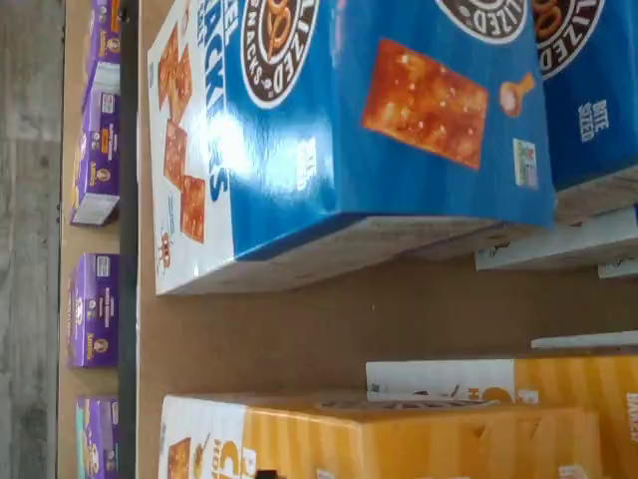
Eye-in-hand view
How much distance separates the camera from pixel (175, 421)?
Roughly 11 in.
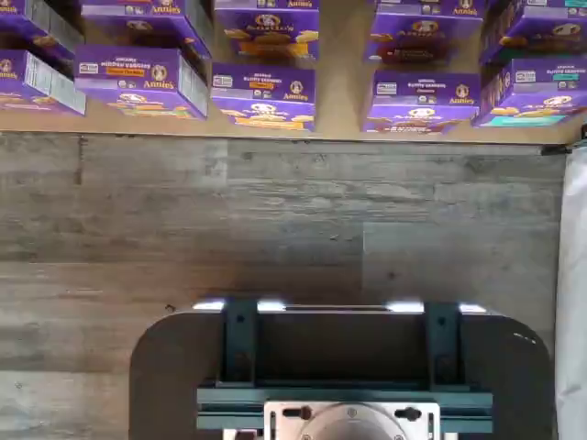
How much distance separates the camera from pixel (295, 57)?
Roughly 36 in.
